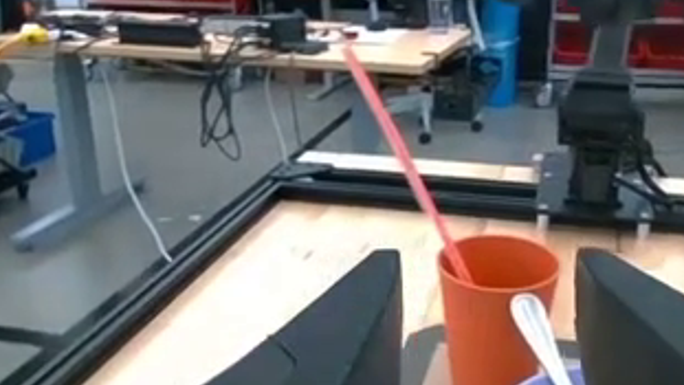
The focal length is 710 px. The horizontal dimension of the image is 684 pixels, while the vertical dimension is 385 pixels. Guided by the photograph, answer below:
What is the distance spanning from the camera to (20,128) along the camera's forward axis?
3279mm

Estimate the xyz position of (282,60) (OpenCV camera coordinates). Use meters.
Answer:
(-0.164, -0.380, 2.067)

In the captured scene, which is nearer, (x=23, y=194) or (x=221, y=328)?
(x=221, y=328)

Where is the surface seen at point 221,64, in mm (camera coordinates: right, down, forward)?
(-348, -376, 2136)

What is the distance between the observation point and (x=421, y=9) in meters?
2.796

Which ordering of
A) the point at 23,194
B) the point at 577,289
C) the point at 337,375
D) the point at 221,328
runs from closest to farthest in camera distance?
the point at 337,375 → the point at 577,289 → the point at 221,328 → the point at 23,194

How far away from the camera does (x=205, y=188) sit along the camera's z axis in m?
3.249

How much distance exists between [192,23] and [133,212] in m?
1.056

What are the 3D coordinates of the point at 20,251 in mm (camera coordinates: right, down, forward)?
(-1145, 210, 2726)

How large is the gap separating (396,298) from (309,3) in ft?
15.626

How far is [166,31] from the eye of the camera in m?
2.272

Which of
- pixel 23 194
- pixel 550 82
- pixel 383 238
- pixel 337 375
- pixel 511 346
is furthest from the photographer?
pixel 550 82

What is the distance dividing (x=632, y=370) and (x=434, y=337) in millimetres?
505

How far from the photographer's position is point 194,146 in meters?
3.793

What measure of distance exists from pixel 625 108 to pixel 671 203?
12.9cm

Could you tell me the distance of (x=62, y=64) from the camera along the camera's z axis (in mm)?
2785

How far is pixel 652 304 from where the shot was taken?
0.081 m

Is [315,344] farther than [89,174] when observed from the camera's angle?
No

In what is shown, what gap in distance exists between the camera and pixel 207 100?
2370 mm

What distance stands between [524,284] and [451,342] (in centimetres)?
6.6

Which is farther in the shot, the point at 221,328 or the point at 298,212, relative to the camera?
the point at 298,212

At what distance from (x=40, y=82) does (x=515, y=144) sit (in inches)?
98.36

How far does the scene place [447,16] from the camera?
9.130 ft
